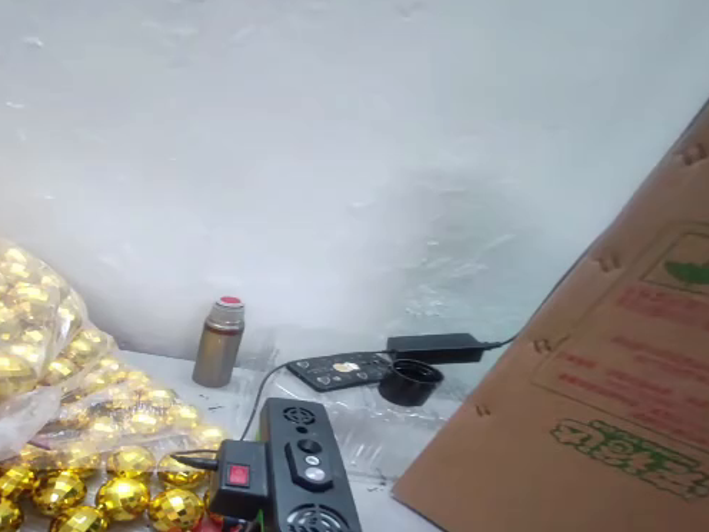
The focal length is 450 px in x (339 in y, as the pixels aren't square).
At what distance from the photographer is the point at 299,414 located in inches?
12.35

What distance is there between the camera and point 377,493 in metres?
0.526

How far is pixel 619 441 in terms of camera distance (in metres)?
0.429

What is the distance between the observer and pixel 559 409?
0.449m

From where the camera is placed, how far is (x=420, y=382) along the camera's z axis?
55.1 cm

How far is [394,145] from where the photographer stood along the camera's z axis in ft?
2.389

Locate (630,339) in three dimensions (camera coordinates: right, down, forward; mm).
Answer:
(206, 83, 426)

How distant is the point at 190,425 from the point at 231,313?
0.225 m

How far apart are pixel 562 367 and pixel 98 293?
66.6cm

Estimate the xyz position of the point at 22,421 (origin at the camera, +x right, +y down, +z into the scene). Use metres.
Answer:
(-0.262, 0.158, 0.281)

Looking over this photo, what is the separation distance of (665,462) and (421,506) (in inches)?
9.24

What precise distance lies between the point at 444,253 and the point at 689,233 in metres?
0.416

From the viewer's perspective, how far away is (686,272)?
415mm

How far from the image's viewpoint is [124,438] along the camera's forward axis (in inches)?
17.20

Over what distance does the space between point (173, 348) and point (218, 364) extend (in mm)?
151

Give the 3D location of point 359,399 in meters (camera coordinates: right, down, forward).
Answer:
(0.013, 0.211, 0.543)

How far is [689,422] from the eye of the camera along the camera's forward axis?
40.8 cm
